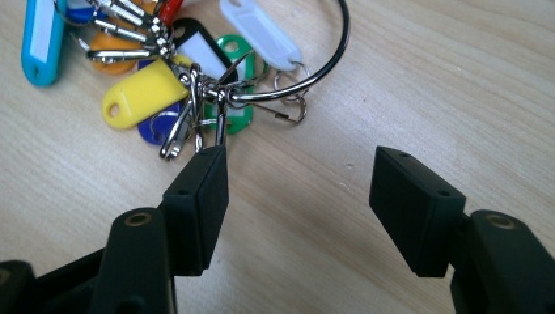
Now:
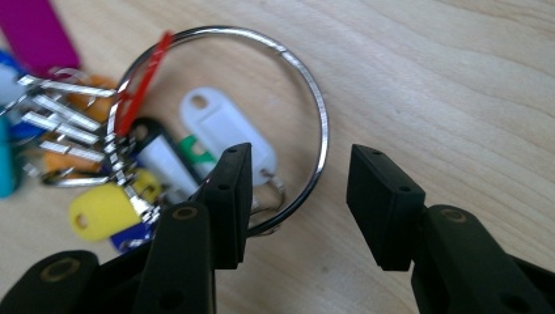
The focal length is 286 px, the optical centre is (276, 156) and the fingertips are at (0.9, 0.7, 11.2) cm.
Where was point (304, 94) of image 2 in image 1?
[326, 7]
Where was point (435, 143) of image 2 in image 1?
[445, 50]
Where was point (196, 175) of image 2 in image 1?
[229, 66]
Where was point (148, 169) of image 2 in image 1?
[185, 59]
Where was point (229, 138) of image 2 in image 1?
[260, 35]
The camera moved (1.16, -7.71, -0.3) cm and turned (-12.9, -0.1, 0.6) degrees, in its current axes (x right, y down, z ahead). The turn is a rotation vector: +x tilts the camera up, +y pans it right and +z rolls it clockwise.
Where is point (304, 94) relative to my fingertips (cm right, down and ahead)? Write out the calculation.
Match in image 1: (326, 7)
Lens distortion: small
Corrected for the turn = (326, 7) rotated by (12.9, 0.1, -0.6) degrees = (333, -88)
Parallax in y = -88 - 94 = -182 px
Pixels from centre = -88 - 156 = -244 px
Depth = (focal length * move down - pixels from centre * move ahead) / parallax = (286 * (-7.71) - (-244) * (-0.3)) / (-182) = (-2205.06 - 73.2) / (-182) = -2278.26 / (-182) = 12.5 cm
Right of the camera = (x - centre x) * depth / focal length = (304 - 276) * 12.5 / 286 = 1.2 cm
Down from the camera = (y - centre y) * depth / focal length = (94 - 156) * 12.5 / 286 = -2.7 cm
Offset = (right, down, depth) - fingertips = (1.2, -2.7, 12.5) - (0.9, 0.7, 11.2) = (0.3, -3.4, 1.3) cm
Between the fingers? no
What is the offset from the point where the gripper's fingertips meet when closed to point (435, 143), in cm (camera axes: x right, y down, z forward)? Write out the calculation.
Match in image 1: (445, 50)
Lens distortion: small
Corrected for the turn = (445, 50) rotated by (12.9, 0.1, -0.6) degrees = (465, -34)
Parallax in y = -34 - 143 = -177 px
Pixels from centre = -34 - 156 = -190 px
Depth = (focal length * move down - pixels from centre * move ahead) / parallax = (286 * (-7.71) - (-190) * (-0.3)) / (-177) = (-2205.06 - 57) / (-177) = -2262.06 / (-177) = 12.8 cm
Right of the camera = (x - centre x) * depth / focal length = (435 - 276) * 12.8 / 286 = 7.1 cm
Down from the camera = (y - centre y) * depth / focal length = (143 - 156) * 12.8 / 286 = -0.6 cm
Offset = (right, down, depth) - fingertips = (7.1, -0.6, 12.8) - (0.9, 0.7, 11.2) = (6.2, -1.3, 1.6) cm
Between the fingers? no
